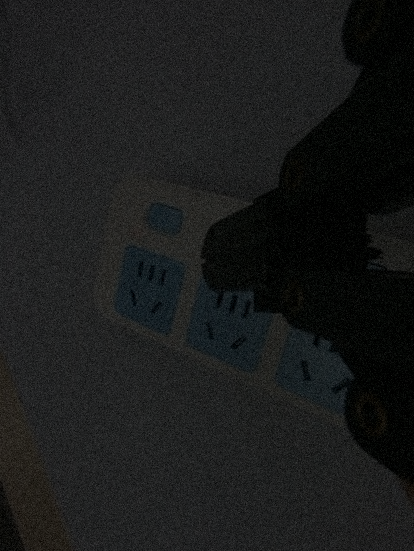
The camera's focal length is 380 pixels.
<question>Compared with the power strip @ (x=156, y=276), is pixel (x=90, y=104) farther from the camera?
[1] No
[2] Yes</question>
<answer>[2]</answer>
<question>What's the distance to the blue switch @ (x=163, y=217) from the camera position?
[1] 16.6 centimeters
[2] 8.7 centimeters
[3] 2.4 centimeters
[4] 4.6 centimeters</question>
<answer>[1]</answer>
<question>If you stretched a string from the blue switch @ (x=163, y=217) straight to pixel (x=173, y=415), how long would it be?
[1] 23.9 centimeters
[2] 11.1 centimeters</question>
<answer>[2]</answer>
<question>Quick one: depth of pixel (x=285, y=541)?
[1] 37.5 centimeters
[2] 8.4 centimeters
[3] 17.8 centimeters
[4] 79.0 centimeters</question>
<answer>[3]</answer>
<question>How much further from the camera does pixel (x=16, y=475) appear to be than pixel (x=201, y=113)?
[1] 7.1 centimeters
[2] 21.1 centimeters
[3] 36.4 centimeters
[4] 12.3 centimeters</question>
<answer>[4]</answer>
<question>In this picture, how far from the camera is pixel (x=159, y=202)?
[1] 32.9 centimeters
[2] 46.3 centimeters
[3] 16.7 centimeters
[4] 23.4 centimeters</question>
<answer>[3]</answer>
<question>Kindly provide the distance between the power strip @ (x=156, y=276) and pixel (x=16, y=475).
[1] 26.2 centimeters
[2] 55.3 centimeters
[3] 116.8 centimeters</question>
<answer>[1]</answer>
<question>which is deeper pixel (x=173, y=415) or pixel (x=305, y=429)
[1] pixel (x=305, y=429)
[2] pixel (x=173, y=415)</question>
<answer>[2]</answer>
